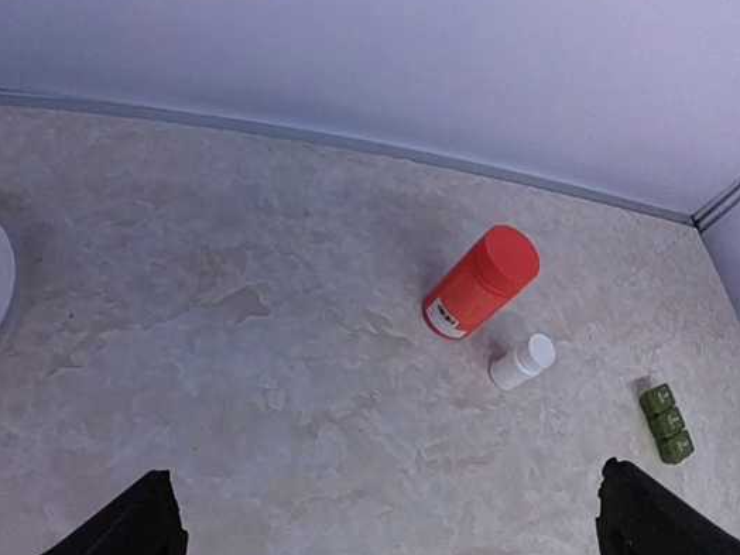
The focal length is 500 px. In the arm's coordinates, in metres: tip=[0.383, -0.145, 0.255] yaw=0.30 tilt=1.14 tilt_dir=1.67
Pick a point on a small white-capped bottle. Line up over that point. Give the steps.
Small white-capped bottle: pixel (527, 359)
Where the gripper would land: (236, 545)
Offset right in the image ~ 0.211 m
Offset up in the image ~ 0.148 m
Image right, in the arm's axes = (cos(yaw), sin(yaw)) = (cos(0.30), sin(0.30)) = (0.955, 0.296)
Image up, in the arm's axes = (-sin(yaw), cos(yaw)) = (-0.296, 0.955)
Move = offset right * image right + offset up * image up = 0.211 * (0.955, 0.296) + 0.148 * (-0.296, 0.955) = (0.158, 0.204) m
Target = tip + move = (0.383, -0.145) + (0.158, 0.204) = (0.541, 0.059) m
Length of the move = sqrt(0.158**2 + 0.204**2) = 0.258 m
Lined up before moving (within 0.02 m)? 0.258 >= 0.02, so no
